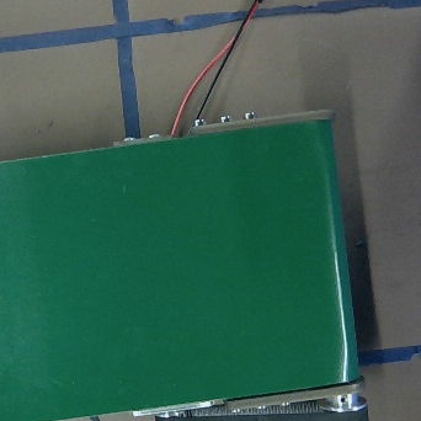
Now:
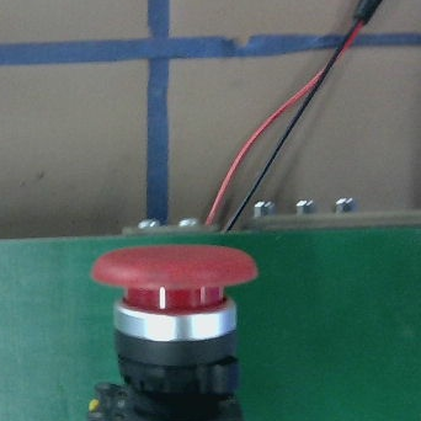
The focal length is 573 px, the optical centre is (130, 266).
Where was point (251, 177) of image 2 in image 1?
[196, 109]
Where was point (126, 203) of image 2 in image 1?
[112, 137]
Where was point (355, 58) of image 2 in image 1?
[257, 25]
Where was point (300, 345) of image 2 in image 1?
[230, 203]
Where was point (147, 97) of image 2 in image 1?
[118, 64]
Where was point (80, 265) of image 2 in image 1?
[90, 167]
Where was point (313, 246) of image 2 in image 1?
[232, 141]
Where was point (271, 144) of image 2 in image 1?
[206, 89]
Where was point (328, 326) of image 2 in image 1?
[246, 190]
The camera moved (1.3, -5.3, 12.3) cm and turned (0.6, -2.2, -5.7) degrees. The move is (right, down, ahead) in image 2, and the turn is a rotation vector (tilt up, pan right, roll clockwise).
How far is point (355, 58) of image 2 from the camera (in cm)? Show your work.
Match in image 1: (257, 25)
Lens distortion: small
Corrected for the turn = (257, 25) rotated by (-0.6, 2.2, 5.7) degrees = (303, 45)
Shift in x = 303 − 355 = -52 px
Pixels from centre = 303 − 130 = 173 px
Depth = (focal length × move right − pixels from centre × move ahead) / shift = (573 × 1.3 − 173 × 12.3) / (-52) = (744.9 − 2127.9) / (-52) = -1383 / (-52) = 26.6 cm
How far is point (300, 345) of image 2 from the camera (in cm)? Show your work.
Match in image 1: (230, 203)
Lens distortion: small
Corrected for the turn = (230, 203) rotated by (-0.6, 2.2, 5.7) degrees = (258, 220)
Shift in y = 220 − 345 = -125 px
Pixels from centre = 220 − 266 = -46 px
Depth = (focal length × move down − pixels from centre × move ahead) / shift = (573 × (-5.3) − (-46) × 12.3) / (-125) = (-3036.9 − (-565.8)) / (-125) = -2471.1 / (-125) = 19.8 cm
